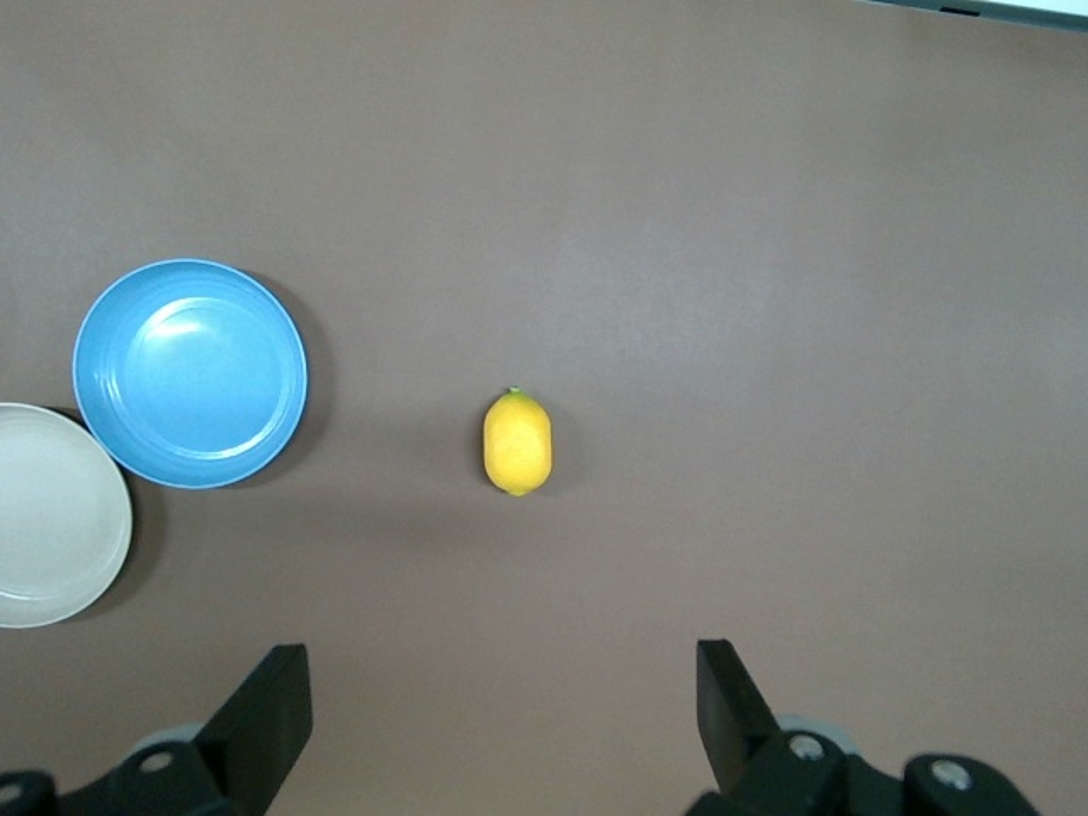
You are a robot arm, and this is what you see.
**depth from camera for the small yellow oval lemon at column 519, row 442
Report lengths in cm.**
53.8 cm

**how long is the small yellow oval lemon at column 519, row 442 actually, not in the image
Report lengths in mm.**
91 mm

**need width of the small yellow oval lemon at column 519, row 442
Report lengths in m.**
0.058 m

